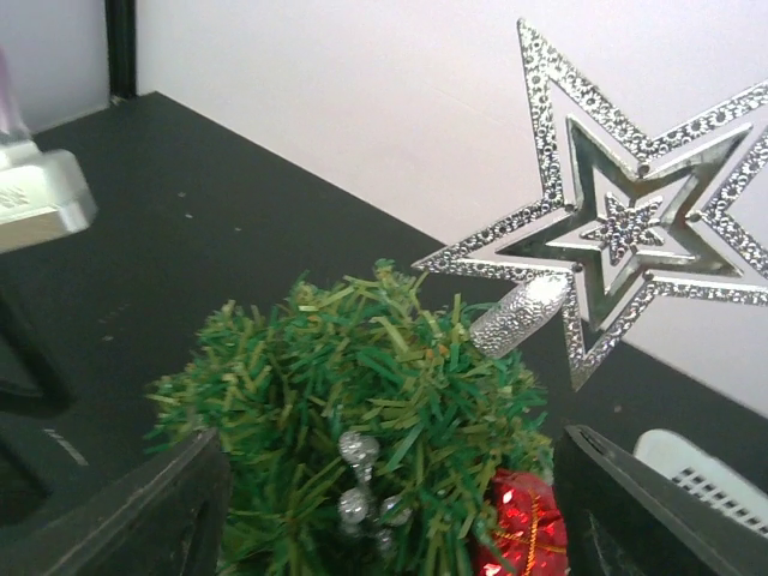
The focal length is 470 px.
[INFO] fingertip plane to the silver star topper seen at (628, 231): 3.1 centimetres
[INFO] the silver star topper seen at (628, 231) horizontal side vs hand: right
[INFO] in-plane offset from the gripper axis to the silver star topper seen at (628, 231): right 5.3 centimetres / up 3.7 centimetres
